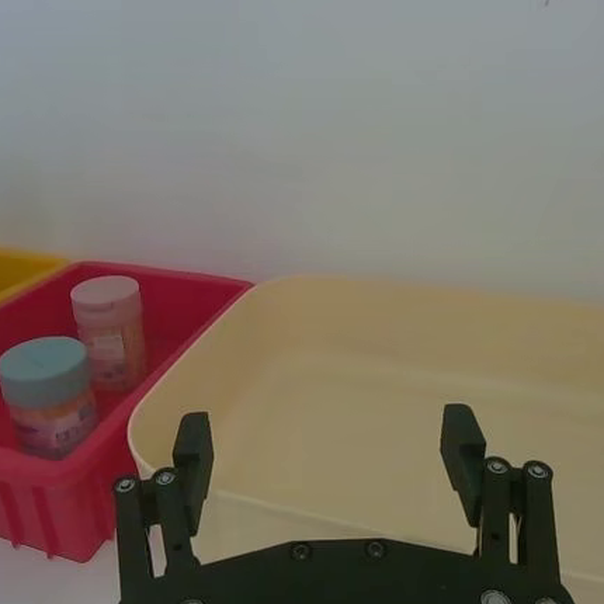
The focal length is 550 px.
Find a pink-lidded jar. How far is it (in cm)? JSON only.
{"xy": [107, 302], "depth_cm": 39.5}
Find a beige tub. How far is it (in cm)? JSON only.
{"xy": [325, 377], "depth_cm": 45.2}
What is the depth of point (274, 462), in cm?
36.9
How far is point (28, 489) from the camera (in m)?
0.26
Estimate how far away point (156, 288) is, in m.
0.48
